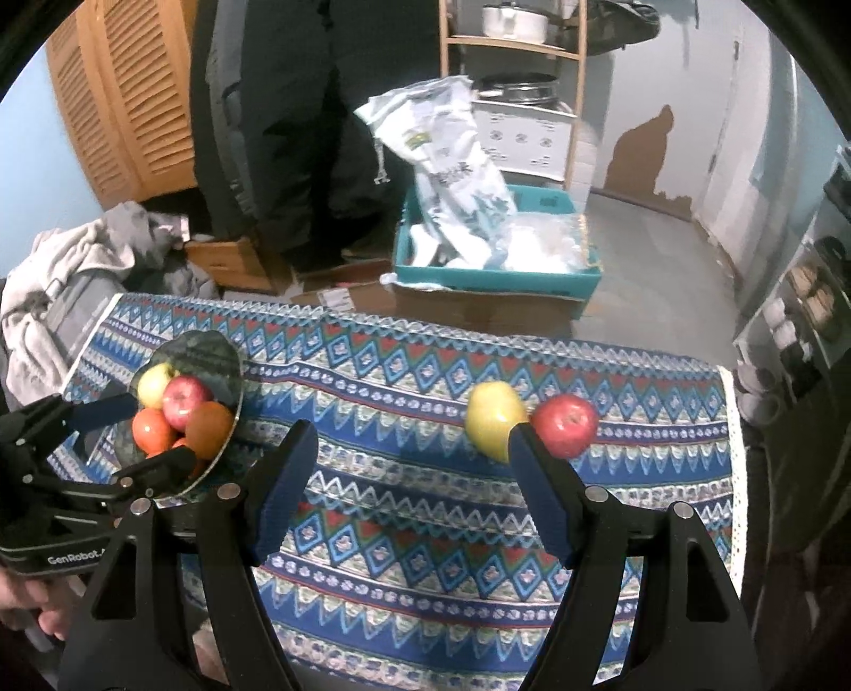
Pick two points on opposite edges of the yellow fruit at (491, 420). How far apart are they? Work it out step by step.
Real size ≈ 6.9 cm
Opposite edges: (478, 449), (509, 385)
Size in pixels = sqrt((509 - 478)^2 + (449 - 385)^2) = 71 px
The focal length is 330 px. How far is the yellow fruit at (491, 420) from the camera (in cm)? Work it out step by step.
Distance = focal length * real size / size in pixels = 330 * 6.9 / 71 = 32.1 cm
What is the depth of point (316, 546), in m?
0.26
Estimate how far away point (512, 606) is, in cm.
22.2
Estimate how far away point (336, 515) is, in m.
0.29
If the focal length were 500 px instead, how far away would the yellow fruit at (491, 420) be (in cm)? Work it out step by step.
Distance = focal length * real size / size in pixels = 500 * 6.9 / 71 = 48.6 cm
